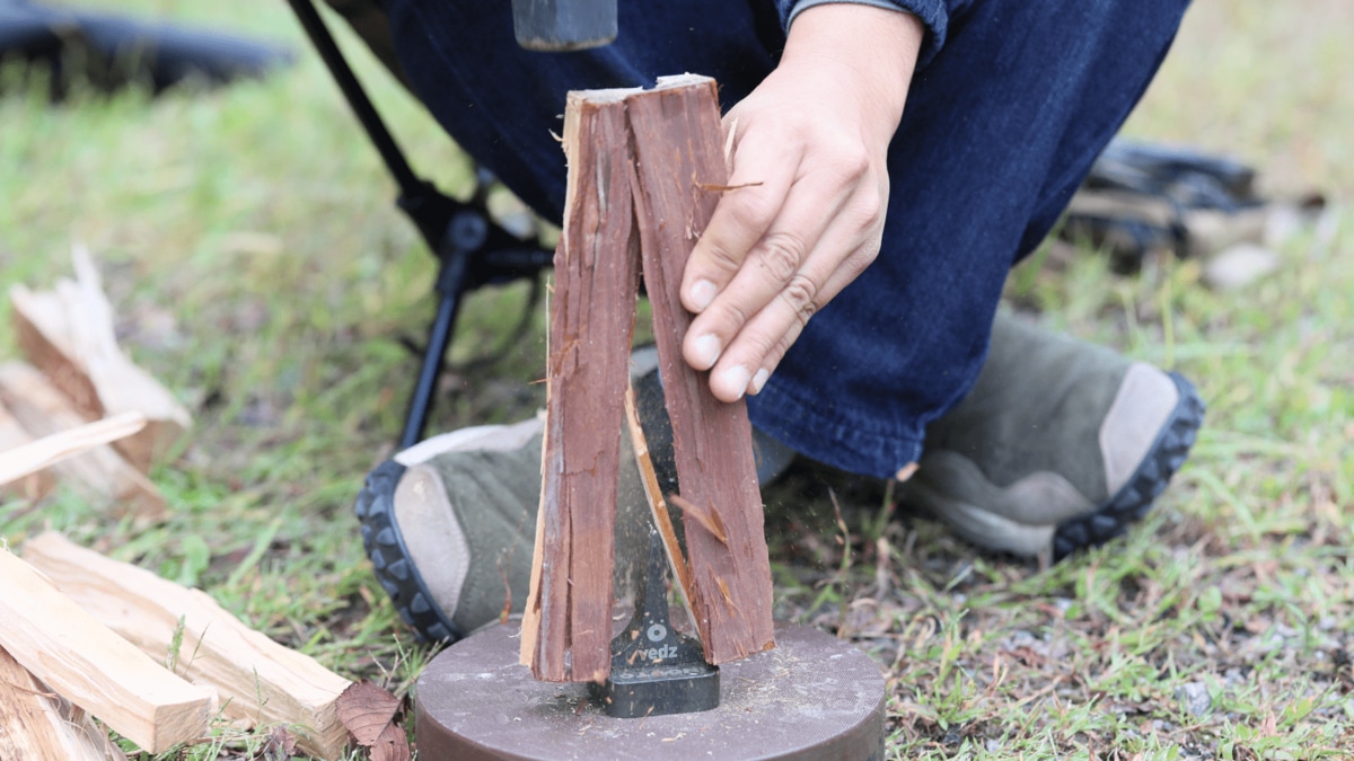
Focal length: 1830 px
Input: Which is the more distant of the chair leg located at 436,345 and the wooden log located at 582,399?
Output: The chair leg.
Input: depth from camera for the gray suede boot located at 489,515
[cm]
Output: Approximately 85.6 cm.
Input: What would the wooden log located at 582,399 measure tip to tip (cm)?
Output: Approximately 22.4 cm.
